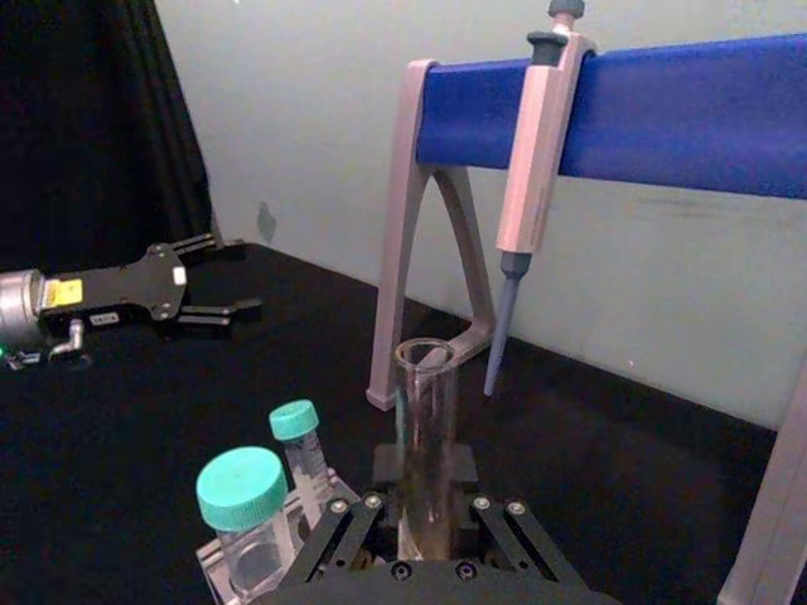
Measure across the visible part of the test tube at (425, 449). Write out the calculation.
Physical size ≈ 1.5 cm
Edges: (398, 450), (452, 449)
Apparent size = sqrt((452 - 398)^2 + (450 - 449)^2) = 54 px
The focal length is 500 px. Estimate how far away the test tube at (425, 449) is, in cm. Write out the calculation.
Depth = focal length * physical size / apparent size = 500 * 1.5 / 54 = 13.9 cm
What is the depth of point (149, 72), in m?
0.862
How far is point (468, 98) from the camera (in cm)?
33.4
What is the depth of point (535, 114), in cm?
26.5
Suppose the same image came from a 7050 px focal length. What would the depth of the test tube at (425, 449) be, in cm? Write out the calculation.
Depth = focal length * physical size / apparent size = 7050 * 1.5 / 54 = 195.8 cm
